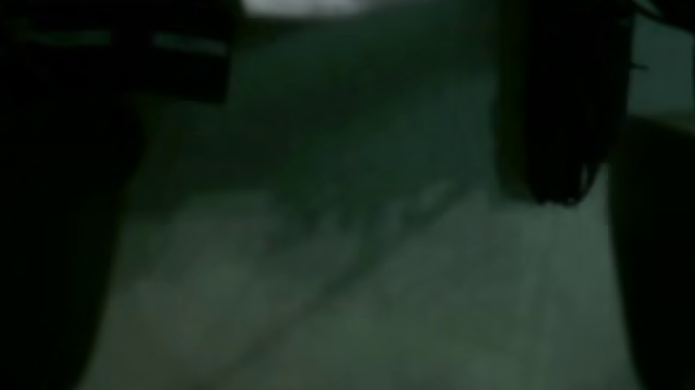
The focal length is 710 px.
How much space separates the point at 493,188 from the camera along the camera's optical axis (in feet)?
3.446

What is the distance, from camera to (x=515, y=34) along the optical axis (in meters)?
0.942

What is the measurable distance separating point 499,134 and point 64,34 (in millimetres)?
593

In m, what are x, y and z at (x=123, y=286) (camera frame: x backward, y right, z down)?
(-1.140, -0.357, 0.147)

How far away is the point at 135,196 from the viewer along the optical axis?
1.057 metres

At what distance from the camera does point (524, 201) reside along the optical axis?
106.1 centimetres

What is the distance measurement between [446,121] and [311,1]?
0.848 metres

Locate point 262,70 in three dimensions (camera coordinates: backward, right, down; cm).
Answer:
(-95.9, -11.4, -16.8)

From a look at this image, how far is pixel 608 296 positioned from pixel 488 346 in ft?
0.715

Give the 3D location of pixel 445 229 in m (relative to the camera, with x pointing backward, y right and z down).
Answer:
(-1.085, 0.152, 0.054)

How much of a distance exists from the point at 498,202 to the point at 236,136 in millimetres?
401

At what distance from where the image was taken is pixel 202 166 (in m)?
1.033

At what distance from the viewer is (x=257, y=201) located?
1060 mm

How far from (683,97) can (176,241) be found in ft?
2.494

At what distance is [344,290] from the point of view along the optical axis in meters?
1.142

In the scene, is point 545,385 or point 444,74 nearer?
point 444,74

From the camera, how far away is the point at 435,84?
97.3cm

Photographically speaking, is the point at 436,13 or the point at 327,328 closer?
the point at 436,13

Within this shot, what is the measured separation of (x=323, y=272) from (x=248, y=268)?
0.390 ft

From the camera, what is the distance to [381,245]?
1.099 meters
